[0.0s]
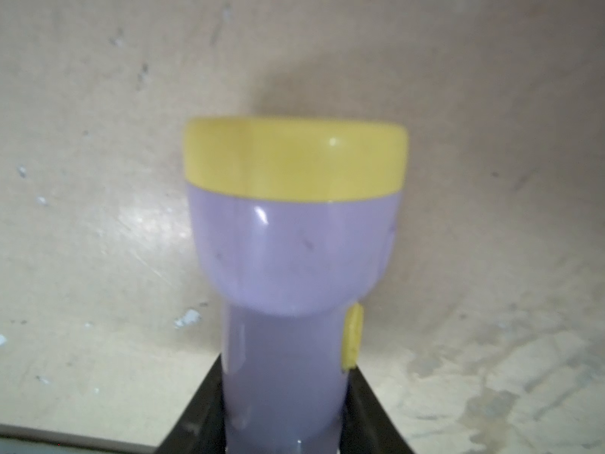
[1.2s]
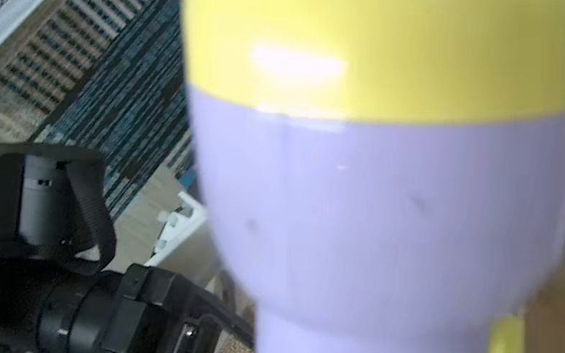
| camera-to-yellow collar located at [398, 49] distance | 0.05 m |
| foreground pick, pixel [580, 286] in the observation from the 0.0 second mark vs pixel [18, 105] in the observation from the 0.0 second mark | pixel [18, 105] in the observation from the 0.0 second mark |
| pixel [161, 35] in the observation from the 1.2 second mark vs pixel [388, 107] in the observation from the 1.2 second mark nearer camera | pixel [388, 107] in the observation from the 1.2 second mark |
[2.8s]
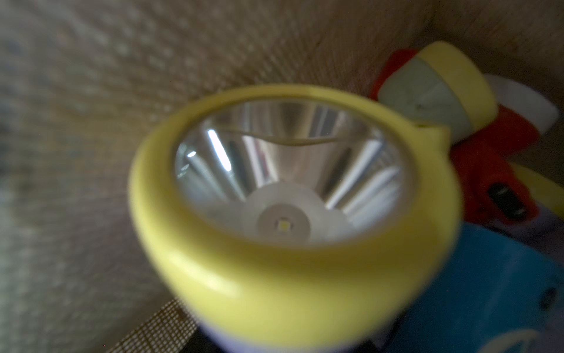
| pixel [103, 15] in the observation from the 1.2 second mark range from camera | 0.62 m |
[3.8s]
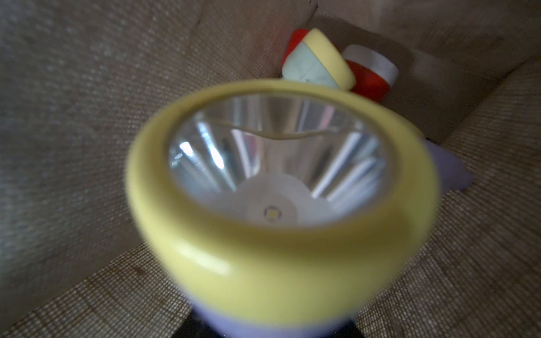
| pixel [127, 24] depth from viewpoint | 0.06 m |
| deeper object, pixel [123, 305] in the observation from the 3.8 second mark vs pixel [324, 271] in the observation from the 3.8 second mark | pixel [123, 305] in the observation from the 3.8 second mark |
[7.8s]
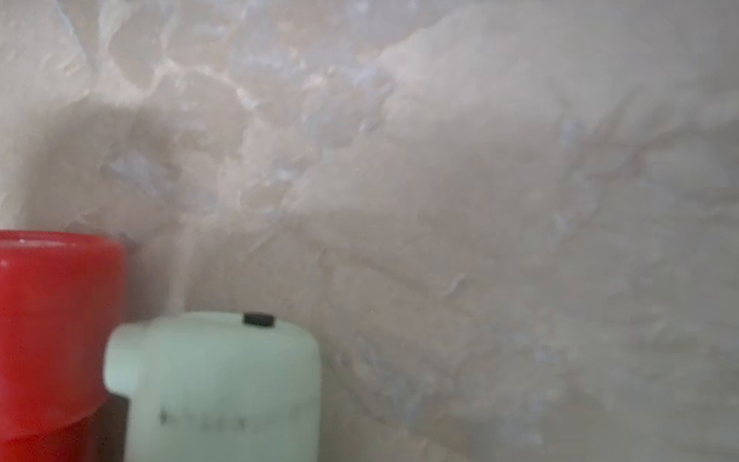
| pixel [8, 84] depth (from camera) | 0.11 m |
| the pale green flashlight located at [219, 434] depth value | 0.07 m |
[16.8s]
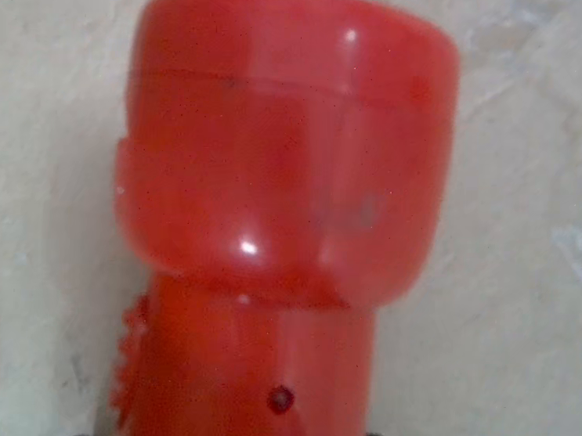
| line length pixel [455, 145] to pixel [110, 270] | 0.07 m |
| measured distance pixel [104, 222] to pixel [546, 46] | 0.09 m |
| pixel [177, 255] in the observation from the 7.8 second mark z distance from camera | 0.11 m |
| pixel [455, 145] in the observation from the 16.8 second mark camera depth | 0.10 m |
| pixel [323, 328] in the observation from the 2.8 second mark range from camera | 0.06 m |
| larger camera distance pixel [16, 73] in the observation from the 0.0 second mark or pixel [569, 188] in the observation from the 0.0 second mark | pixel [569, 188] in the observation from the 0.0 second mark |
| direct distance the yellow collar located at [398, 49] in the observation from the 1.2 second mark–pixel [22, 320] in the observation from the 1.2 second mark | 0.34 m |
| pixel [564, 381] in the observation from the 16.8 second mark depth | 0.11 m |
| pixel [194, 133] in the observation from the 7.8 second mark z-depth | 0.11 m |
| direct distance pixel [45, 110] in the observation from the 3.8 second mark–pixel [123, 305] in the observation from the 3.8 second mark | 0.11 m |
